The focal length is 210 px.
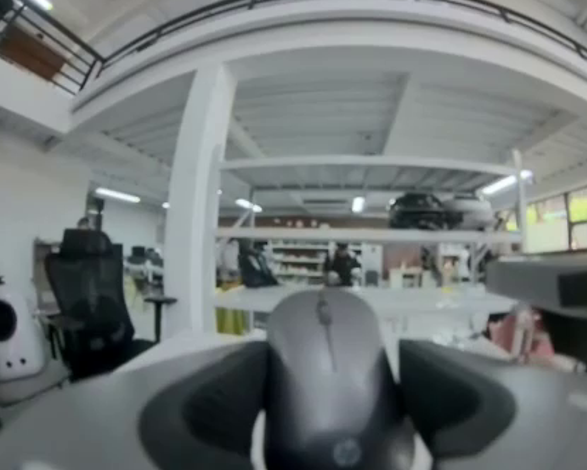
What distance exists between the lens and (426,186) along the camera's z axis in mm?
1420

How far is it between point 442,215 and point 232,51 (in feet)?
5.80

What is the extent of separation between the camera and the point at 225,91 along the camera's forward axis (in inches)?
54.19

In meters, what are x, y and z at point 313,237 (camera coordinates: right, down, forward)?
(0.103, 0.011, 1.121)

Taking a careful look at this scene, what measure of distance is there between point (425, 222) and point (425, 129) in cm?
196.1

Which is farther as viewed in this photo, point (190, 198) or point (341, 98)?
point (341, 98)

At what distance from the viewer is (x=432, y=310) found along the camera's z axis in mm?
948

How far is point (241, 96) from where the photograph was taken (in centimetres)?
198.7

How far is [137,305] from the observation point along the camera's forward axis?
3.95 metres

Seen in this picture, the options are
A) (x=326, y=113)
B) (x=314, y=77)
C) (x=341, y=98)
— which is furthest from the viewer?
(x=326, y=113)

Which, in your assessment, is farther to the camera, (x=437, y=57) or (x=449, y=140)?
(x=449, y=140)

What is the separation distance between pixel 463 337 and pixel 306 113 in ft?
8.67

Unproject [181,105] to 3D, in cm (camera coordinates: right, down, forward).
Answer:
(-127.9, -141.7, 209.3)

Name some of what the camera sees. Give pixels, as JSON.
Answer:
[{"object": "computer mouse", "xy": [331, 397]}]

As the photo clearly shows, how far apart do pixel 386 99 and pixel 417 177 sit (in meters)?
1.12

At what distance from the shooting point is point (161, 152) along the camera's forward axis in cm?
322.8

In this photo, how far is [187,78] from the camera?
1429 millimetres

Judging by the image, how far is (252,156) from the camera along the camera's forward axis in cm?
294.9
